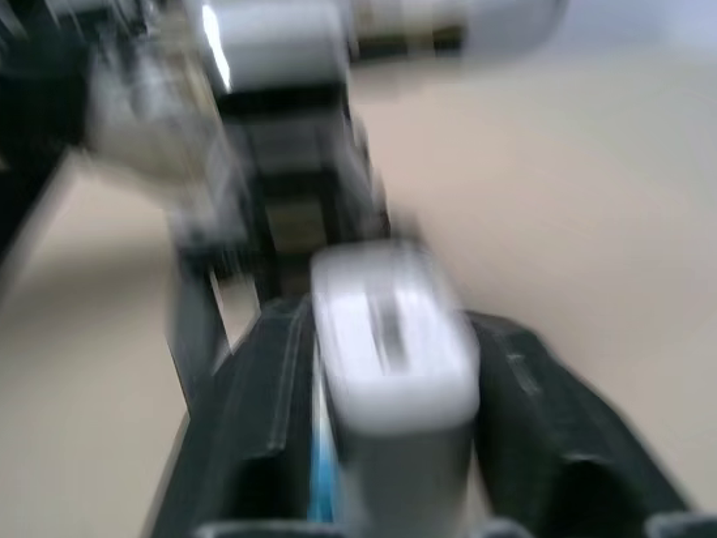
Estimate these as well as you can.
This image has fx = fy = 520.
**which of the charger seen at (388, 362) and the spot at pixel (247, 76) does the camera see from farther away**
Looks like the spot at pixel (247, 76).

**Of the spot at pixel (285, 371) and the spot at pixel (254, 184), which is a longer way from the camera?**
The spot at pixel (254, 184) is farther.

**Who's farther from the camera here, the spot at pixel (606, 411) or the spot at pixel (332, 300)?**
That's the spot at pixel (332, 300).

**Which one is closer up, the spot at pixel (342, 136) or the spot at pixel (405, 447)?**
The spot at pixel (405, 447) is closer to the camera.

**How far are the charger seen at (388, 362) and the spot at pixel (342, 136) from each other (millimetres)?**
Looks like 119 mm.

